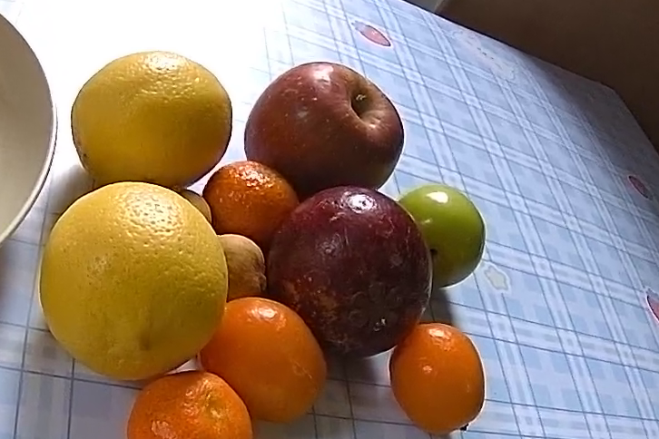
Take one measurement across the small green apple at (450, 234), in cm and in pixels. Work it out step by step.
Physical size: about 4.3 cm
Endpoints: (429, 183), (467, 276)
Apparent size = sqrt((467 - 429)^2 + (276 - 183)^2) = 100 px
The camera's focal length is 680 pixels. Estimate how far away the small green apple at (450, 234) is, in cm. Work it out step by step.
Distance = focal length * physical size / apparent size = 680 * 4.3 / 100 = 29.2 cm
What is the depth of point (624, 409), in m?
0.328
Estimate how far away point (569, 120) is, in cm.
52.3
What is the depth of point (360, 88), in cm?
27.0
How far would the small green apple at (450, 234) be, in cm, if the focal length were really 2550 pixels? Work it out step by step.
Distance = focal length * physical size / apparent size = 2550 * 4.3 / 100 = 109.7 cm
